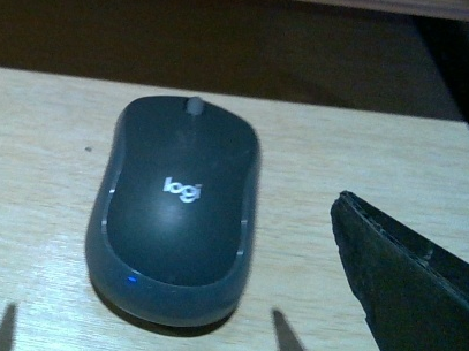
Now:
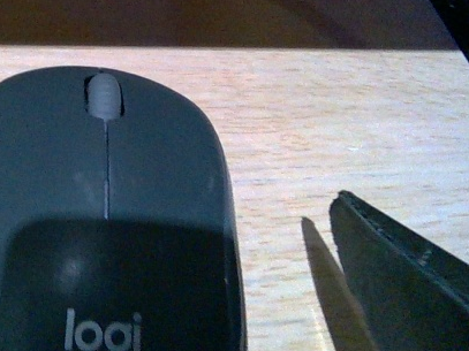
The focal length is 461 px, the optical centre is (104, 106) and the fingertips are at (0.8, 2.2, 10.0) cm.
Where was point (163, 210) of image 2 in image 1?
[219, 152]
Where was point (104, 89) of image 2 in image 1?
[195, 103]
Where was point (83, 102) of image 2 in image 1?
[183, 107]
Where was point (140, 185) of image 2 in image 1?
[209, 141]
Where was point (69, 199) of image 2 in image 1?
[172, 140]
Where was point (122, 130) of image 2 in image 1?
[202, 120]
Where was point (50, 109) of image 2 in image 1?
[165, 109]
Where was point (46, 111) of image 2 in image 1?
[164, 109]
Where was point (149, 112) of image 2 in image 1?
[217, 117]
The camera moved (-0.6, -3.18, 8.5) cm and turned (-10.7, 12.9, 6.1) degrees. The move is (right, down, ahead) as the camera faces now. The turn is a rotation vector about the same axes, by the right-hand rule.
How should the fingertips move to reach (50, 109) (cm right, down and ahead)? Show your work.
In image 1: (165, 109)
Lens distortion: small
Corrected for the turn = (165, 109) rotated by (10.7, -12.9, -6.1) degrees = (56, 21)
Disparity in y = 21 - 109 = -88 px
Pixels from centre = 21 - 106 = -85 px
Depth = (focal length · move down - pixels from centre · move ahead) / disparity = (461 · (-3.18) - (-85) · 8.5) / (-88) = (-1465.98 - (-722.5)) / (-88) = -743.48 / (-88) = 8.4 cm
Right of the camera = (x - centre x) · depth / focal length = (50 - 104) · 8.4 / 461 = -1.0 cm
Down from the camera = (y - centre y) · depth / focal length = (109 - 106) · 8.4 / 461 = 0.1 cm
From the fingertips = (right, down, depth) - fingertips = (-1.0, 0.1, 8.4) - (0.8, 2.2, 10.0) = (-1.8, -2.1, -1.6) cm
Is that point where the fingertips would close? no
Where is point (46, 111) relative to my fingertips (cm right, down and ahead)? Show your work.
In image 1: (164, 109)
Lens distortion: small
Corrected for the turn = (164, 109) rotated by (10.7, -12.9, -6.1) degrees = (55, 21)
Disparity in y = 21 - 111 = -90 px
Pixels from centre = 21 - 106 = -85 px
Depth = (focal length · move down - pixels from centre · move ahead) / disparity = (461 · (-3.18) - (-85) · 8.5) / (-90) = (-1465.98 - (-722.5)) / (-90) = -743.48 / (-90) = 8.3 cm
Right of the camera = (x - centre x) · depth / focal length = (46 - 104) · 8.3 / 461 = -1.0 cm
Down from the camera = (y - centre y) · depth / focal length = (111 - 106) · 8.3 / 461 = 0.1 cm
From the fingertips = (right, down, depth) - fingertips = (-1.0, 0.1, 8.3) - (0.8, 2.2, 10.0) = (-1.8, -2.1, -1.7) cm
Is that point where the fingertips would close? no
